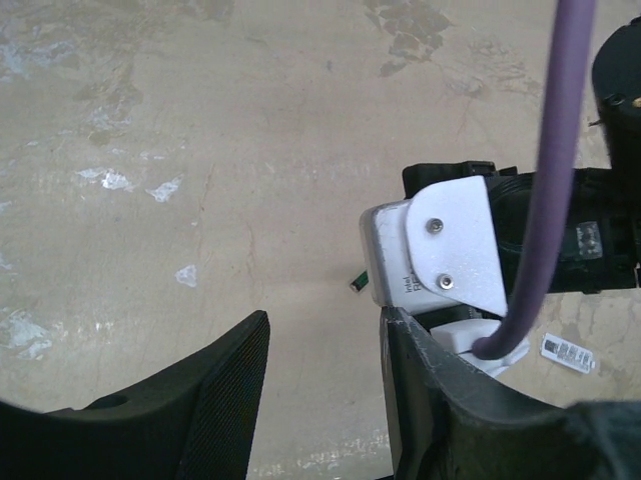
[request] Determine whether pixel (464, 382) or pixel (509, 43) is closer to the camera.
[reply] pixel (464, 382)
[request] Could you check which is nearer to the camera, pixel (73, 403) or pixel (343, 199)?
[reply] pixel (73, 403)
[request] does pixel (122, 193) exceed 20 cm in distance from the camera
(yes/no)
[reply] yes
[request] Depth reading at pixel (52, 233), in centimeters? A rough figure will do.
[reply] 32 cm
